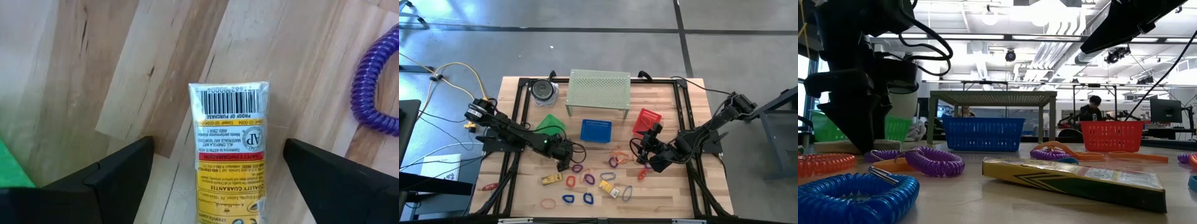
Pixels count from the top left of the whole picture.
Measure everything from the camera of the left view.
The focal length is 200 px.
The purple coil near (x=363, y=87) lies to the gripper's right.
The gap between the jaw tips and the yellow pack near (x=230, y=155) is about 26 mm.
